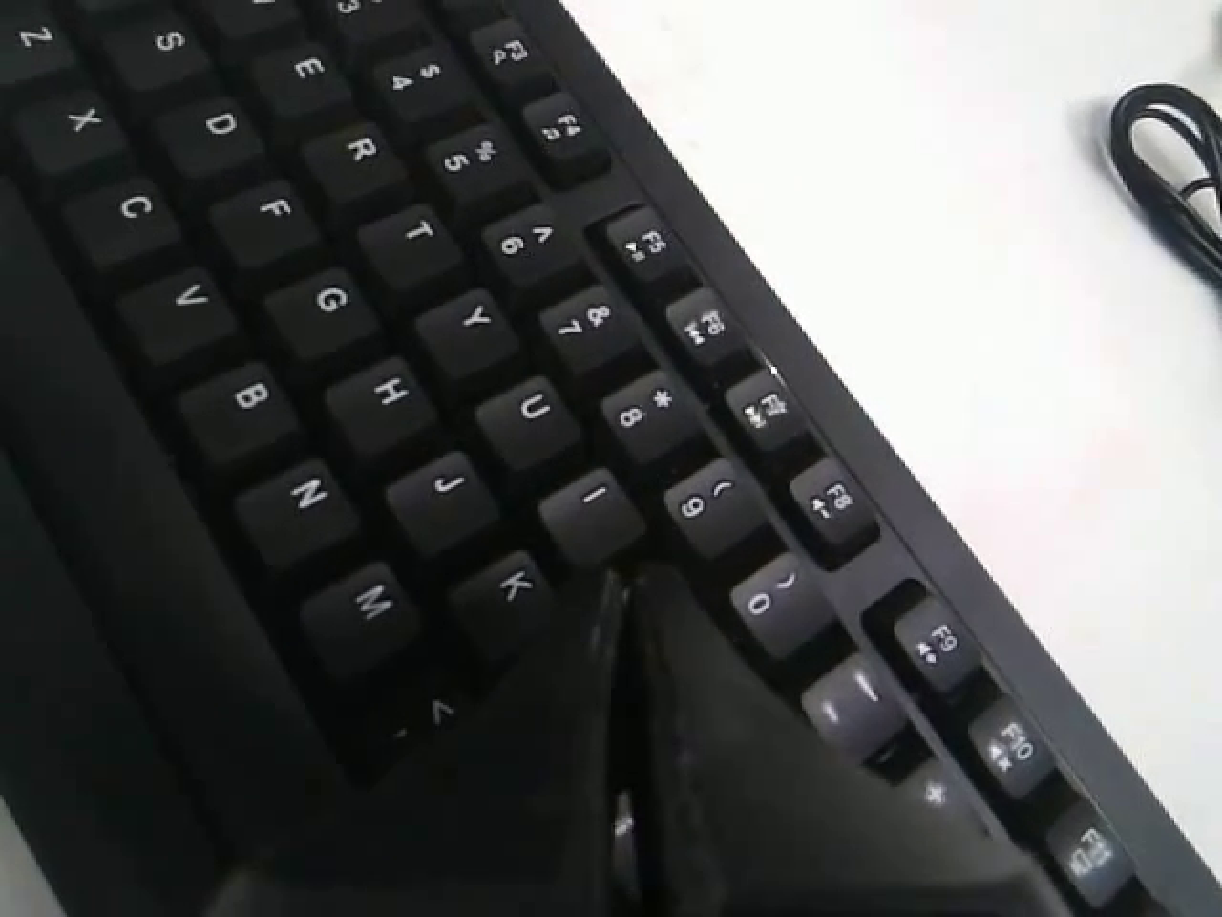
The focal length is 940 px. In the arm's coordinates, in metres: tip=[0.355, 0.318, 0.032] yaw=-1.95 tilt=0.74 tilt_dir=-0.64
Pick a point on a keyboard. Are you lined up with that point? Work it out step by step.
Keyboard: pixel (409, 348)
Going straight down, the gripper lands at: (578, 695)
Gap right in the picture ≈ -0.029 m
Gap up in the picture ≈ 0.055 m
Picture right, in the arm's axes = (cos(yaw), sin(yaw)) = (cos(-1.95), sin(-1.95)) = (-0.370, -0.929)
Picture up, in the arm's axes = (-sin(yaw), cos(yaw)) = (0.929, -0.370)
Move = gap right × picture right + gap up × picture up = -0.029 × (-0.370, -0.929) + 0.055 × (0.929, -0.370) = (0.062, 0.007) m
Target = tip + move = (0.355, 0.318) + (0.062, 0.007) = (0.417, 0.325) m
Distance to move = √(0.062² + 0.007²) = 0.062 m
Lined up (within 0.02 m)? 0.062 ≥ 0.02, so no
